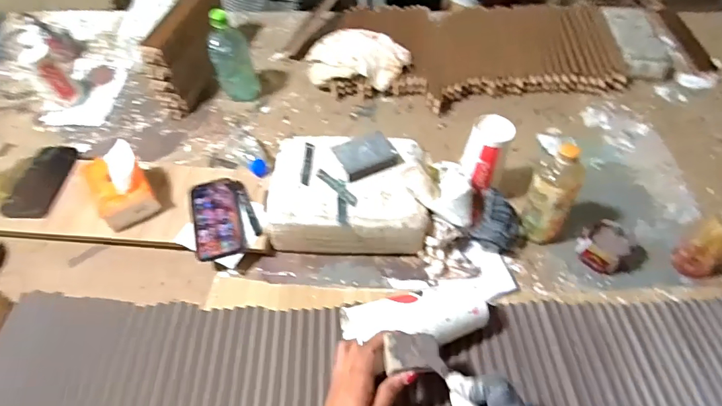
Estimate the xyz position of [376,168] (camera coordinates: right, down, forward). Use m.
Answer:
(0.027, -0.060, 0.763)

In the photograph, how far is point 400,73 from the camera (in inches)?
39.54

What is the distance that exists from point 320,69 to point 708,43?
123.0 cm

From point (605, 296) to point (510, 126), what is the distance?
1.071 ft

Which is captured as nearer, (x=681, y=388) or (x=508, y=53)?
(x=681, y=388)

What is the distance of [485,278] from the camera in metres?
0.751

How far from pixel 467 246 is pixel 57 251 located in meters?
0.743

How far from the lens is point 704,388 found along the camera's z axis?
53.8 centimetres

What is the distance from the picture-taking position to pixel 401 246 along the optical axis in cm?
73.8

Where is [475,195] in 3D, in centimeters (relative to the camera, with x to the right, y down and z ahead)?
(20.2, -1.3, 78.4)

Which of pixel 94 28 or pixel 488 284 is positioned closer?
pixel 488 284

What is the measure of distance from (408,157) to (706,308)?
0.487 metres

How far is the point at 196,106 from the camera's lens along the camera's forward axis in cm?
103.3

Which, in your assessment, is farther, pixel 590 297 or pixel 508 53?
pixel 508 53

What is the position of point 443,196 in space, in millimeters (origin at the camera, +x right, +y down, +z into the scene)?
(136, -11, 732)

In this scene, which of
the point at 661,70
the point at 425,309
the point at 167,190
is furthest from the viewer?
the point at 661,70

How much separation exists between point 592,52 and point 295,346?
38.67 inches

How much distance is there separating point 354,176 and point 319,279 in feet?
0.606

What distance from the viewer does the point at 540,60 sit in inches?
41.62

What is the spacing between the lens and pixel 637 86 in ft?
3.685

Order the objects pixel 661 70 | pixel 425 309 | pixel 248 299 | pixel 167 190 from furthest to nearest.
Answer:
pixel 661 70
pixel 167 190
pixel 248 299
pixel 425 309

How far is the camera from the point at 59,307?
0.612 metres

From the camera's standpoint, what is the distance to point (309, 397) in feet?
1.748
